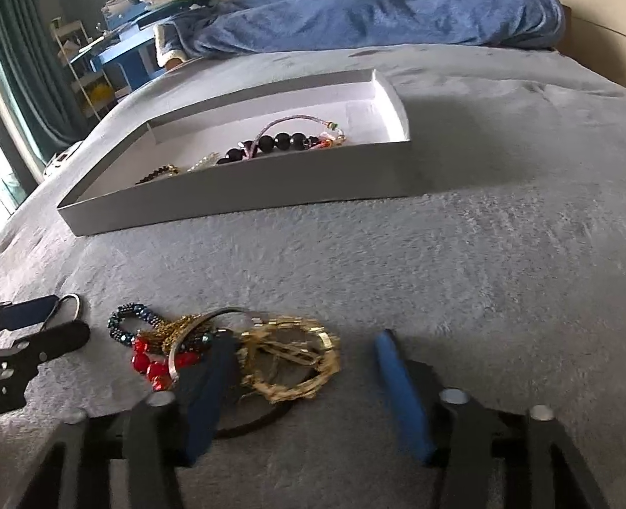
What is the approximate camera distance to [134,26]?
41.16 inches

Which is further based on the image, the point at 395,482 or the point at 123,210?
the point at 123,210

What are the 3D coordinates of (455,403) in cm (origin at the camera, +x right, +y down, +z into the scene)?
(3.8, 3.9, 6.9)

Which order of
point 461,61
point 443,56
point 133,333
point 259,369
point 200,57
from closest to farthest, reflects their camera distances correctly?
point 259,369, point 133,333, point 461,61, point 443,56, point 200,57

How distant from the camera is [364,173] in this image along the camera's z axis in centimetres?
16.9

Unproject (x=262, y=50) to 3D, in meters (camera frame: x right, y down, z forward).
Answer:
(-0.160, -0.669, 0.841)

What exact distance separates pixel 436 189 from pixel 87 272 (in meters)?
0.253

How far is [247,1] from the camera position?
0.953 metres

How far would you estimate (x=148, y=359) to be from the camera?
12.3 centimetres

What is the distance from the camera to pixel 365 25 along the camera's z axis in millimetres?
738

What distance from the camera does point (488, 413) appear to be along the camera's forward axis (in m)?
0.064

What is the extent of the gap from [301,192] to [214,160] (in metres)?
0.127

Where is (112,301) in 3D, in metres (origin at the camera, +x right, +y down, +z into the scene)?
(-0.125, 0.028, 0.161)

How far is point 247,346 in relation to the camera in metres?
0.119

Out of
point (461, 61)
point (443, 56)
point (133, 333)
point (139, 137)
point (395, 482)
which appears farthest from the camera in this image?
point (443, 56)

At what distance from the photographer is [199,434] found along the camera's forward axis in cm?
6.4

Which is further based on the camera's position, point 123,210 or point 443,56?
point 443,56

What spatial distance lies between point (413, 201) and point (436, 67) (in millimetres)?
401

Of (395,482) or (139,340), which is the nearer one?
(395,482)

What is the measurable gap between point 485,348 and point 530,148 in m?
0.196

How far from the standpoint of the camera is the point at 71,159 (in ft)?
1.457

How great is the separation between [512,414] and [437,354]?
44 millimetres

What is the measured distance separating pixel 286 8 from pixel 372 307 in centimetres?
108.0
